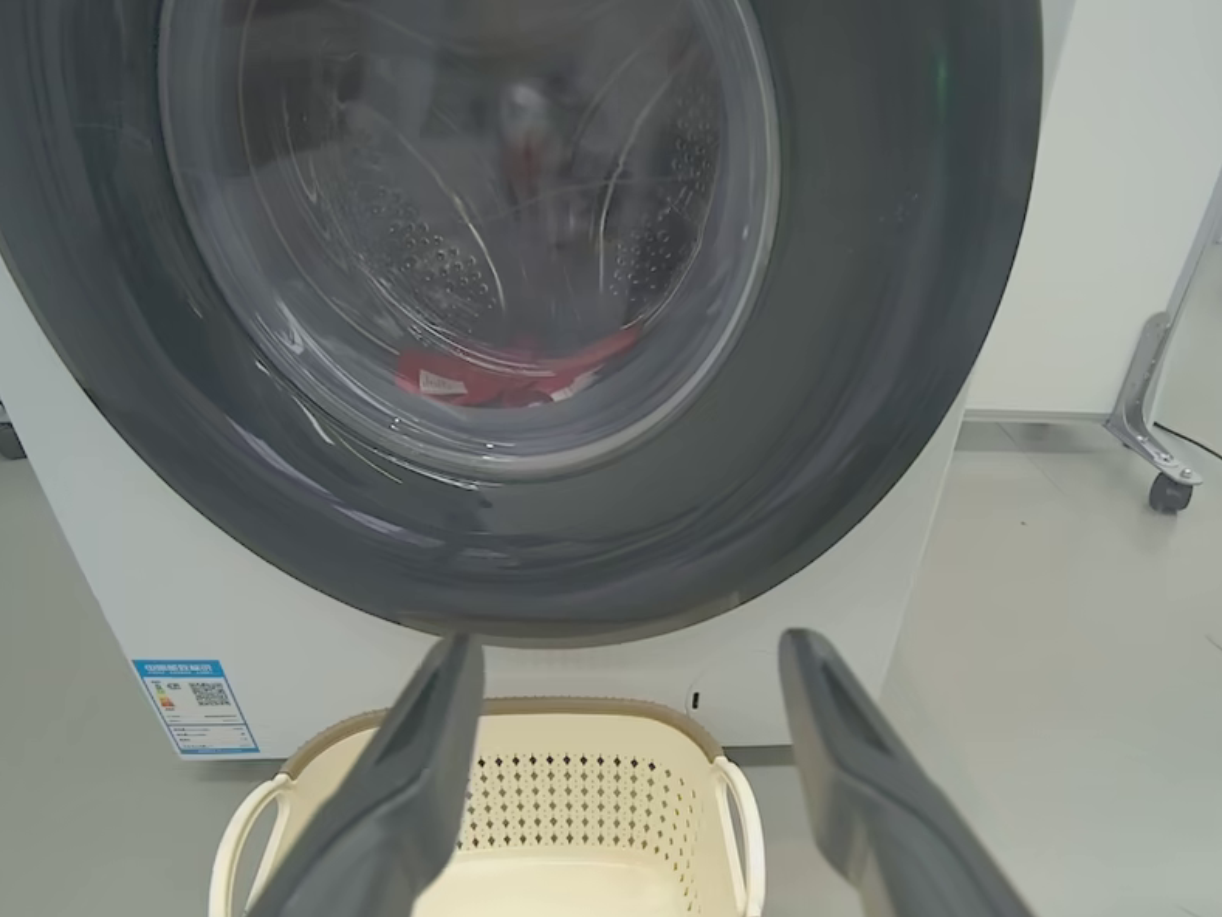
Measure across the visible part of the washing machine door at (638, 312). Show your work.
Real size ≈ 42.1 cm
Edge pixels: (31, 312), (995, 312)
Size in the image = 995 - 31 = 964 px
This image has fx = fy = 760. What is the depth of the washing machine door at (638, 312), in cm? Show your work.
Depth = focal length * real size / size in the image = 760 * 42.1 / 964 = 33.2 cm
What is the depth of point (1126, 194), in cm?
87.4
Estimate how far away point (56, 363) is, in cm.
37.3
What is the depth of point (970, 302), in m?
0.308
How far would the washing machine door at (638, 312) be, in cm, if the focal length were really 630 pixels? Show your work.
Depth = focal length * real size / size in the image = 630 * 42.1 / 964 = 27.5 cm
